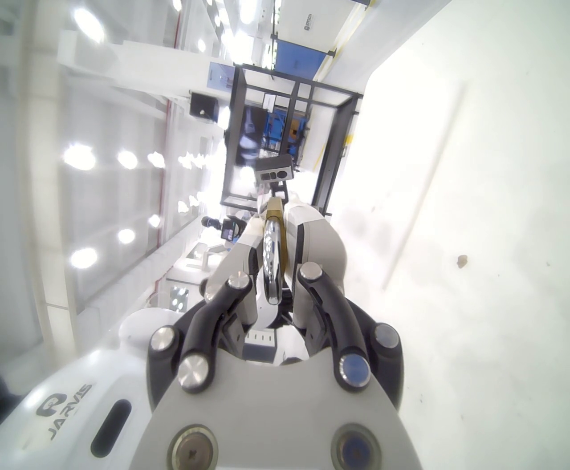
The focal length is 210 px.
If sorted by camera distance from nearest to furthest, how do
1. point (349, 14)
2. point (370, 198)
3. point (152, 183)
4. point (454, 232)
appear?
point (454, 232), point (370, 198), point (349, 14), point (152, 183)

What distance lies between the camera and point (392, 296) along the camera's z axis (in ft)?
1.015

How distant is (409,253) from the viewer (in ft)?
0.954

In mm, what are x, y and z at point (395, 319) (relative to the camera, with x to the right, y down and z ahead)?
(166, 133, 294)

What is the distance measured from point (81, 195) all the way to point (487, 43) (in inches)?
178.57

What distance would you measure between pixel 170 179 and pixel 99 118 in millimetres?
1970

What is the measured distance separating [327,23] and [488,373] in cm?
456.7

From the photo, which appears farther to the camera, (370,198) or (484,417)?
(370,198)

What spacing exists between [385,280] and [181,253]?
6043 mm

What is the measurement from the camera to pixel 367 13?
2.678 metres

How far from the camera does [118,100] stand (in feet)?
11.887

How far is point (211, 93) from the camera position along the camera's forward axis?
3.587 meters

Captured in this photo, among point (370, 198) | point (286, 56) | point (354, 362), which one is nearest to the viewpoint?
point (354, 362)

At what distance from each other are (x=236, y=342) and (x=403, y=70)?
0.520 m

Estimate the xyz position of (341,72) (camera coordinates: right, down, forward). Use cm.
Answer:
(102.8, -244.0, 332.2)

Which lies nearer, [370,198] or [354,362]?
[354,362]

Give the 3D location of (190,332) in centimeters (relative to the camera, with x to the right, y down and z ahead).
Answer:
(-2.8, 3.5, 6.8)

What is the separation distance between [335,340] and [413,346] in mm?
265

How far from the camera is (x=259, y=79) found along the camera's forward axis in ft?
11.046

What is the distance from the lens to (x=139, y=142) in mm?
4266

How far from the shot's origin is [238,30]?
13.069 feet

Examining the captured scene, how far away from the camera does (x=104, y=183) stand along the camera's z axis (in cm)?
365.4

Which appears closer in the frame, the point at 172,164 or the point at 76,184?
the point at 76,184
